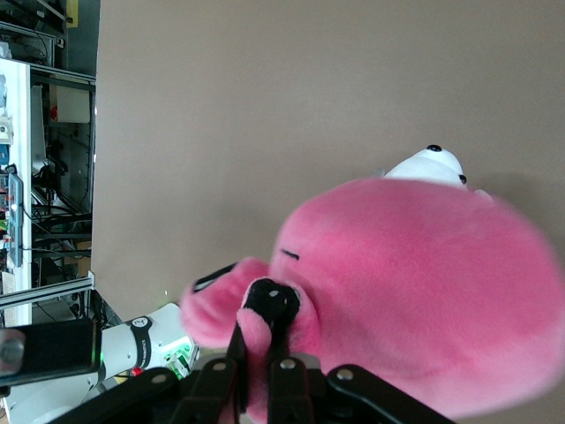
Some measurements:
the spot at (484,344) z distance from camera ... 17.1cm
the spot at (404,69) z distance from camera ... 50.1cm
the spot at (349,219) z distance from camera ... 19.6cm
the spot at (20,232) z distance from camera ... 218.4cm
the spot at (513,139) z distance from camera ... 42.0cm
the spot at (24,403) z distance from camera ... 57.9cm
